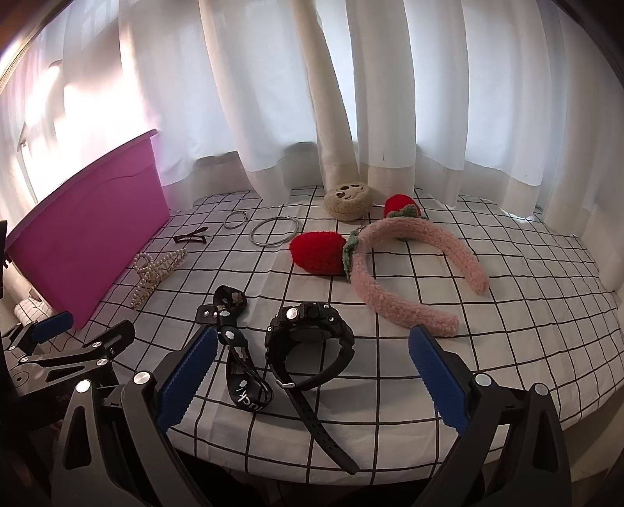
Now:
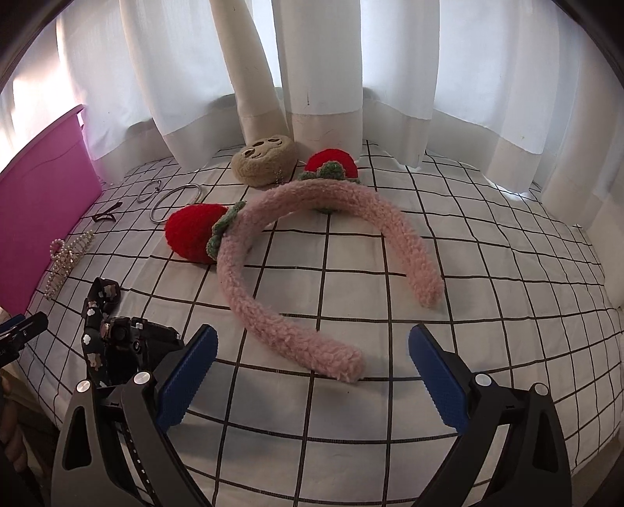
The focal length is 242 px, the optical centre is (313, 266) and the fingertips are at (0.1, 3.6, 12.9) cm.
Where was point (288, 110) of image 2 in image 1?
[364, 162]
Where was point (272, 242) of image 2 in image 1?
[375, 261]
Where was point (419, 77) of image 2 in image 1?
[456, 138]
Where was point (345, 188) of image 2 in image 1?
[420, 223]
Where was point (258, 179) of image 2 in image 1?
[350, 215]
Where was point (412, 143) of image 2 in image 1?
[451, 188]
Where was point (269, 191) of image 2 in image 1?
[372, 224]
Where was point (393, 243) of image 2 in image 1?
[454, 258]
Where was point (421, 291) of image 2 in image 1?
[477, 283]
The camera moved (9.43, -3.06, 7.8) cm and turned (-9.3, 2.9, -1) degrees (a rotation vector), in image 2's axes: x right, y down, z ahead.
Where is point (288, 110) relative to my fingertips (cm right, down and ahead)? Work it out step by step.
Same point in image 1: (364, 162)
Lens distortion: too large to triangulate
Estimated depth ~ 23.5 cm
Right of the camera ~ -2.9 cm
Down from the camera ~ -18.0 cm
Offset = (right, down, depth) - fingertips = (-2.9, -18.0, 23.5) - (0.1, 3.6, 12.9) = (-3.0, -21.6, 10.6) cm
Would the fingertips close on that exact spot? no
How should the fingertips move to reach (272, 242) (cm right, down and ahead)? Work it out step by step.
Same point in image 1: (375, 261)
Lens distortion: small
Without the rotation = (375, 261) rotated by (9.3, -2.9, 1) degrees = (363, 222)
Shift in x = 363 - 272 = 91 px
Pixels from centre = 363 - 313 = 50 px
Depth = (focal length * move right - pixels from centre * move ahead) / shift = (242 * 9.43 - 50 * 7.8) / 91 = (2282.06 - 390) / 91 = 1892.06 / 91 = 20.8 cm
Right of the camera = (x - centre x) * depth / focal length = (272 - 313) * 20.8 / 242 = -3.5 cm
Down from the camera = (y - centre y) * depth / focal length = (242 - 266) * 20.8 / 242 = -2.1 cm
Offset = (right, down, depth) - fingertips = (-3.5, -2.1, 20.8) - (0.1, 3.6, 12.9) = (-3.6, -5.7, 7.9) cm
Would the fingertips close on that exact spot? no
